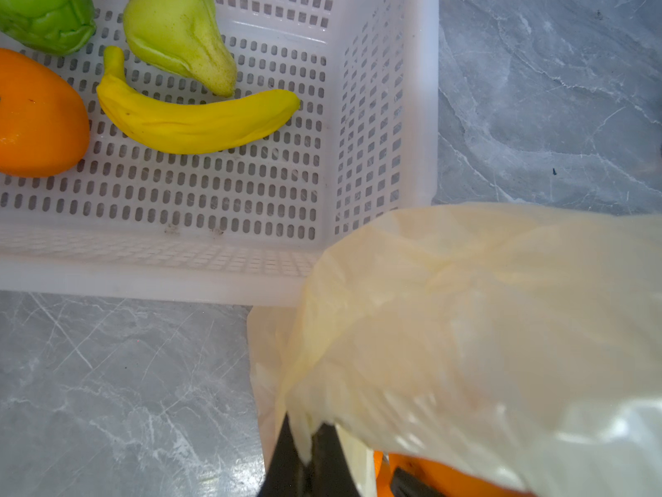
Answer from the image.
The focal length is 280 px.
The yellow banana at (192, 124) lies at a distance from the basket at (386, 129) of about 14 centimetres.
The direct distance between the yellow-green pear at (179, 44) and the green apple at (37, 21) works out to 9 centimetres.
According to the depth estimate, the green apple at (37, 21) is 17 centimetres from the camera.
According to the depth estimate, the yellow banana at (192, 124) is 20 centimetres from the camera.
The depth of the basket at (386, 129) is 19 centimetres.
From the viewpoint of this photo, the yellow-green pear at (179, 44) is 19 centimetres away.
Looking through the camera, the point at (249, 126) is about 22 centimetres away.
